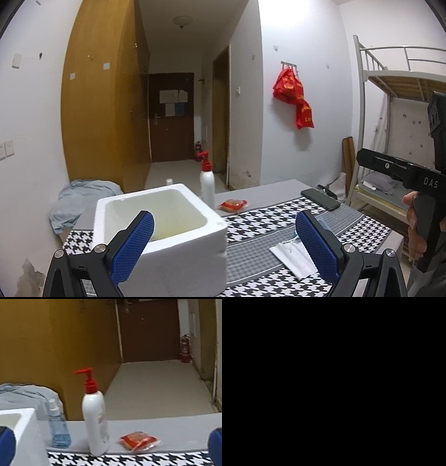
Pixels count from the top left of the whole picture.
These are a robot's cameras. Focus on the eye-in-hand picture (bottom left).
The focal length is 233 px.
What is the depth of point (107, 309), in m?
3.25
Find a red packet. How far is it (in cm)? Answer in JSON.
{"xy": [138, 439], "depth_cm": 50.4}
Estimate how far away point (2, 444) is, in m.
0.09
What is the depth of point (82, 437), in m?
0.59
